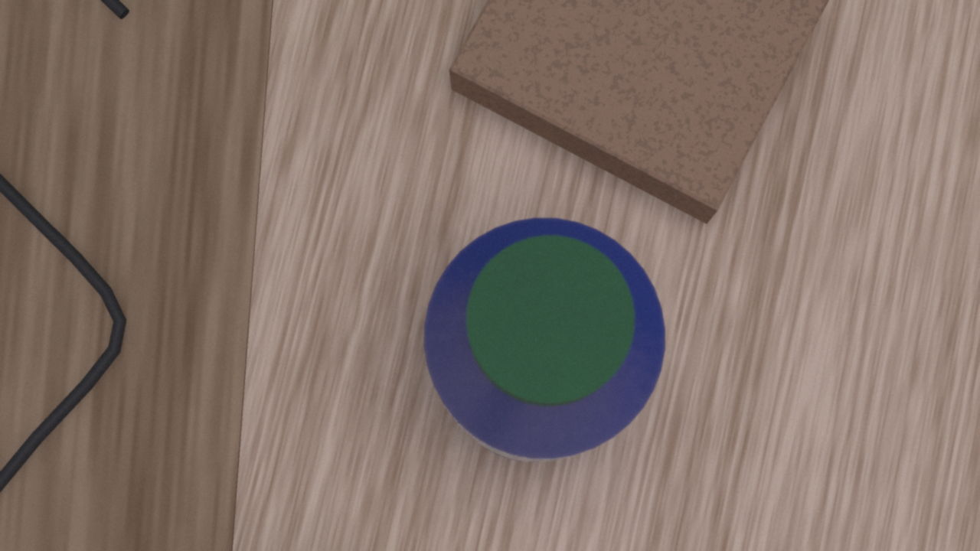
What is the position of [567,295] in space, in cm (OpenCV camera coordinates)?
(1.4, 0.3, 28.3)

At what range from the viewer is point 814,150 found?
40.9cm

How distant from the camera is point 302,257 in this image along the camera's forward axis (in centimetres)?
40.6

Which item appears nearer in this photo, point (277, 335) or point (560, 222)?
point (560, 222)

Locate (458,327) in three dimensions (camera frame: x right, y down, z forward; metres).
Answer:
(-0.006, 0.010, 0.304)

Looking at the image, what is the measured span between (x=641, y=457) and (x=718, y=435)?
0.066ft

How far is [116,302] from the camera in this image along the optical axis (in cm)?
40.0

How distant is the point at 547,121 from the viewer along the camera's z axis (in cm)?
38.8

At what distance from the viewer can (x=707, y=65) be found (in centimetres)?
38.9

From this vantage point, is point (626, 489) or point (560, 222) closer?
point (560, 222)

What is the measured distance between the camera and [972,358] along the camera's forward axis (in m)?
0.402

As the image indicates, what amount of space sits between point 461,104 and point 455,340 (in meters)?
0.120

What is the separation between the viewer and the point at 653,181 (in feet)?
1.283

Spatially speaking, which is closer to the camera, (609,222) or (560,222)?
(560,222)

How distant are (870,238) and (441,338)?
0.473ft

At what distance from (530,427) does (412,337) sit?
102mm

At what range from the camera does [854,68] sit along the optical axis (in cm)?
41.1

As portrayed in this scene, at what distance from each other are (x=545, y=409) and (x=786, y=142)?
14.1 centimetres

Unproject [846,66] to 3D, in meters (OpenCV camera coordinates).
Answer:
(0.092, -0.054, 0.411)

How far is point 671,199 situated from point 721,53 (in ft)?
0.125

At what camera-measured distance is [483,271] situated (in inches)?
11.17
